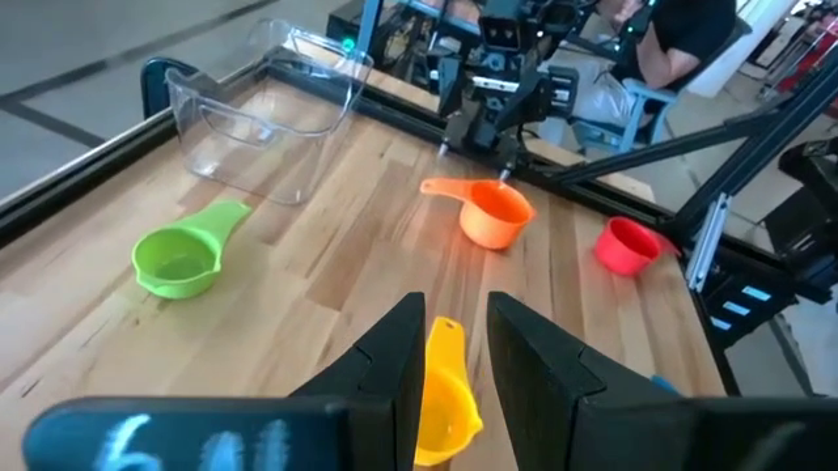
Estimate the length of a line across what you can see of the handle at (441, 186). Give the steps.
Real size ≈ 6.1 cm
Edge pixels: (422, 183), (470, 191)
Size in the image = √((470 − 422)² + (191 − 183)²) = 49 px
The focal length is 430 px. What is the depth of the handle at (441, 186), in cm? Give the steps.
Distance = focal length × real size ÷ size in the image = 430 × 6.1 ÷ 49 = 53.5 cm
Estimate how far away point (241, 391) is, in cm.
32.7
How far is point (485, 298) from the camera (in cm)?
48.3
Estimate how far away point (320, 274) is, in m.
0.434
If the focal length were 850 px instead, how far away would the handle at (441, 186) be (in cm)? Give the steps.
Distance = focal length × real size ÷ size in the image = 850 × 6.1 ÷ 49 = 105.8 cm
